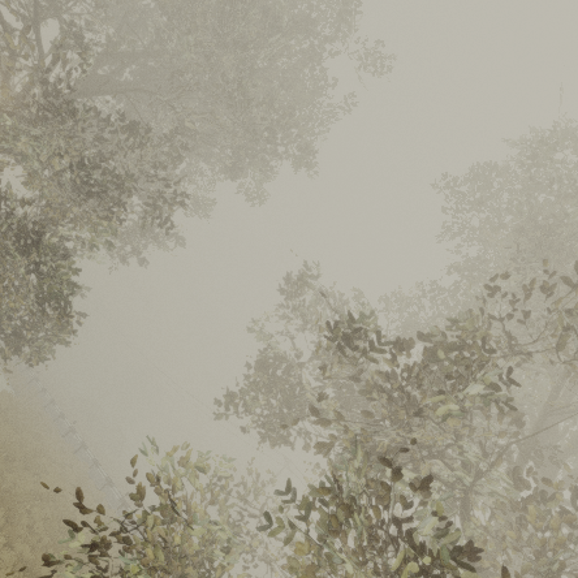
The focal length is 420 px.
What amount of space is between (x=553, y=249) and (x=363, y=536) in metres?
7.78

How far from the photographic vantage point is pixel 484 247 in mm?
12641

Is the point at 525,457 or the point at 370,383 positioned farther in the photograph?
the point at 525,457

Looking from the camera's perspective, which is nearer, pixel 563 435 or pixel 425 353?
pixel 425 353

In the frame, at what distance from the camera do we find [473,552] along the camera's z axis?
3.90 m

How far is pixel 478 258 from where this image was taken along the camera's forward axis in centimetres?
1241

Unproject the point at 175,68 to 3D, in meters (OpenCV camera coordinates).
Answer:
(-3.75, -6.99, 13.80)

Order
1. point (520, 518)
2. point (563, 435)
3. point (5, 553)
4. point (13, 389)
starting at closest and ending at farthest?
point (520, 518)
point (5, 553)
point (563, 435)
point (13, 389)

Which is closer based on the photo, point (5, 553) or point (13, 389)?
point (5, 553)

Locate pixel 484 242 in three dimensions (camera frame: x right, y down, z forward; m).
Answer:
(5.30, -1.17, 12.38)

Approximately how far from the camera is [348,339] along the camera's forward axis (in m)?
5.62

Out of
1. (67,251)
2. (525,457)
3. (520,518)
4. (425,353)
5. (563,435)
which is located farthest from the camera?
(563,435)

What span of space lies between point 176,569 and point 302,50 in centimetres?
1356

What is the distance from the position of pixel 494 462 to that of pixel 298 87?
39.1 ft

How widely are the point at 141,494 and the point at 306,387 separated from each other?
5813 millimetres

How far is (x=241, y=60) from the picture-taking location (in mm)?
11255

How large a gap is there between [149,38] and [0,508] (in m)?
17.2

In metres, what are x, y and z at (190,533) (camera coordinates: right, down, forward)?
(-1.29, 3.20, 5.03)

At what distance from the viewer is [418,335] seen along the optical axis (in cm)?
649
